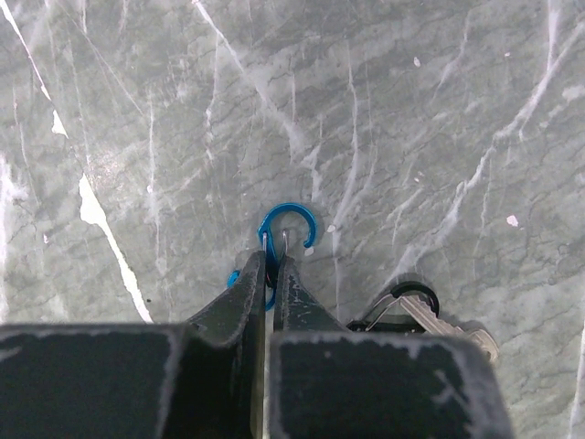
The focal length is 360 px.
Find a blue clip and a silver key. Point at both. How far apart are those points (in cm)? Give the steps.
Blue clip: at (299, 208), depth ~ 15.0 cm
Silver key: at (413, 305), depth ~ 15.0 cm
Offset in the image plane ~ 6.3 cm
Depth offset = 15.0 - 15.0 = 0.0 cm
Total distance = sqrt(offset in the image plane**2 + depth offset**2) = sqrt(6.3**2 + 0.0**2) = 6.3 cm
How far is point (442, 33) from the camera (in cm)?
13.9
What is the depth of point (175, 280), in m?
0.158
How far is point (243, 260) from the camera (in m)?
0.155
